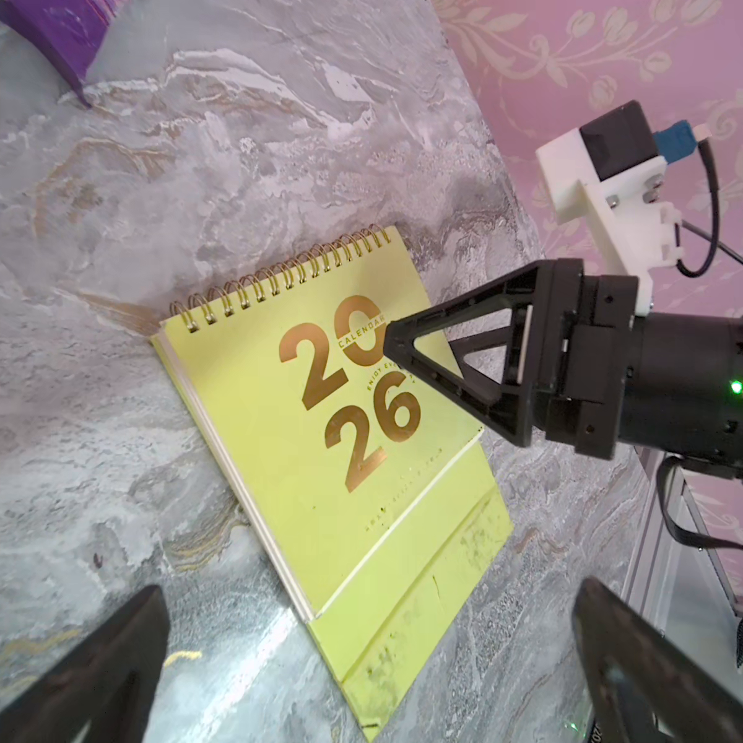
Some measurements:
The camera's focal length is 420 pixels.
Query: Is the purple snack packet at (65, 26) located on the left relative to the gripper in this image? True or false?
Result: true
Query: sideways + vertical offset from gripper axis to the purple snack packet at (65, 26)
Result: left by 4.4 inches and up by 4.8 inches
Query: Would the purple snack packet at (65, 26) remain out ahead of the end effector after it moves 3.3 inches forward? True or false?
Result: true
